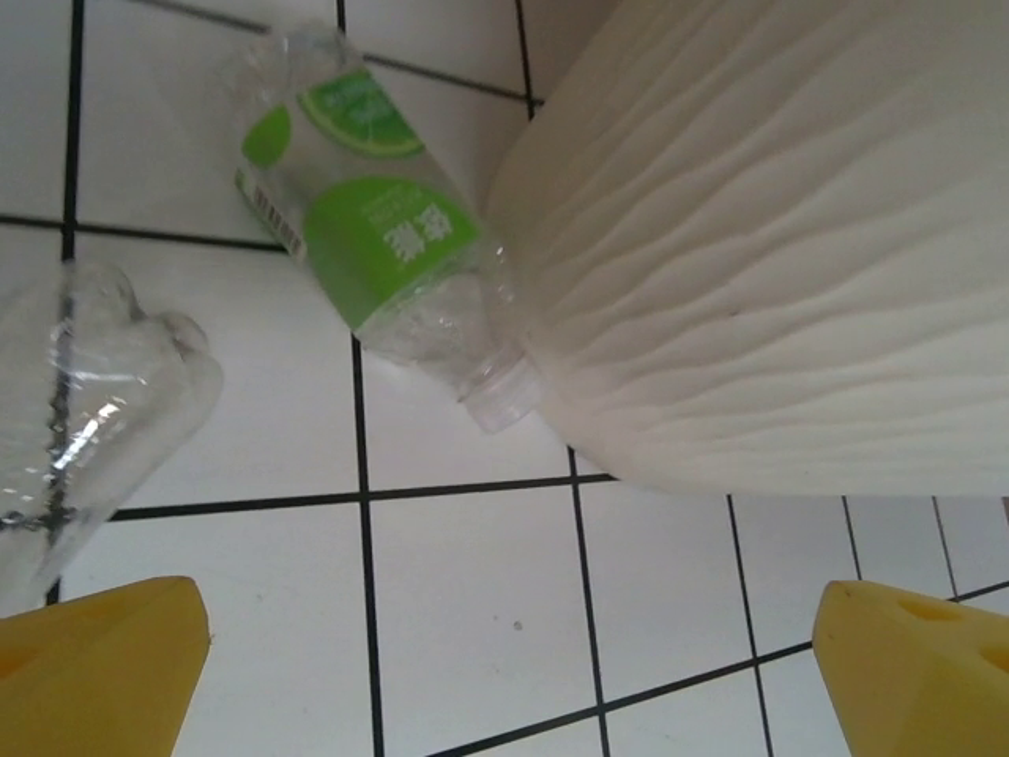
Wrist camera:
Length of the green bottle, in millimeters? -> approximately 167 millimetres
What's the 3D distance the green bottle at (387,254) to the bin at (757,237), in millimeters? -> approximately 117 millimetres
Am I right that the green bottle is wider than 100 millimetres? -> no
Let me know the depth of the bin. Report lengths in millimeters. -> approximately 156 millimetres
